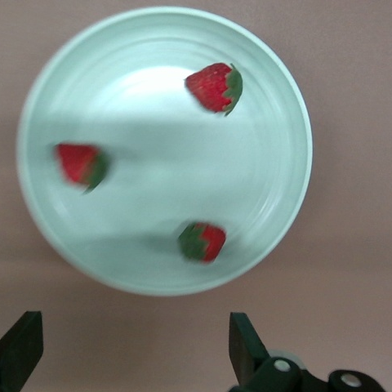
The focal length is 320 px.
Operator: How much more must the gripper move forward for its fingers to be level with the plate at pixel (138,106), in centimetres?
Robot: 6.9 cm
